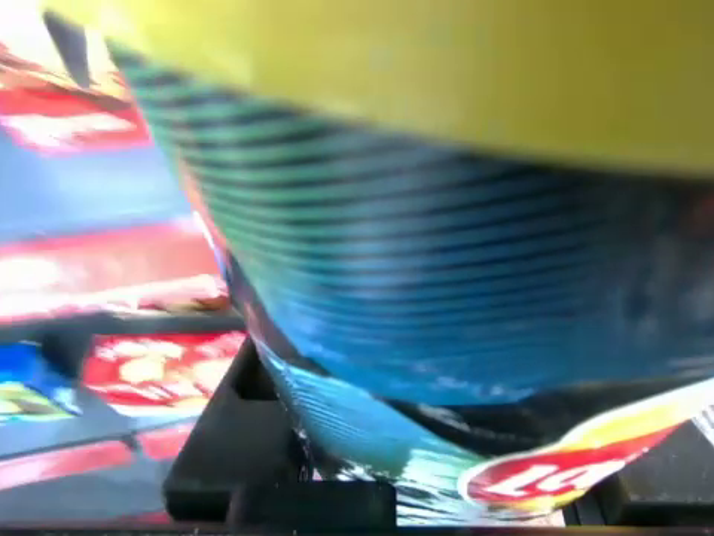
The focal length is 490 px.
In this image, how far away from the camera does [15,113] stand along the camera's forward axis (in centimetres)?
27.8

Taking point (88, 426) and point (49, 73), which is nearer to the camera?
point (49, 73)

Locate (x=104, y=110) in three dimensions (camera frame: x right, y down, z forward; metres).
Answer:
(-0.142, -0.089, 0.286)

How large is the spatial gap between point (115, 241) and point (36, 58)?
3.81 inches

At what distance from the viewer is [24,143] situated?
297mm

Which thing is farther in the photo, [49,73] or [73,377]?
[73,377]

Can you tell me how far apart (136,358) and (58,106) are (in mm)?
336

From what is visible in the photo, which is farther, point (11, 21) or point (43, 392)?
point (43, 392)

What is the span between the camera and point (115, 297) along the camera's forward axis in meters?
0.296

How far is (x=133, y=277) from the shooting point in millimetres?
286

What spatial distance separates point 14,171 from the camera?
293mm

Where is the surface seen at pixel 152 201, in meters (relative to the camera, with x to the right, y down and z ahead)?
(-0.114, -0.037, 0.282)

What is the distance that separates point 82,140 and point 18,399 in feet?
1.253

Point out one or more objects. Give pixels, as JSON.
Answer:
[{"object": "held can", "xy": [513, 255]}]

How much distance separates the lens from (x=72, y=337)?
57.3 centimetres

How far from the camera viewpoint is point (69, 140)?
298 mm

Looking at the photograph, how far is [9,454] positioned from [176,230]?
1.661 ft

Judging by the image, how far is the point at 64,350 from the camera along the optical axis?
583 mm
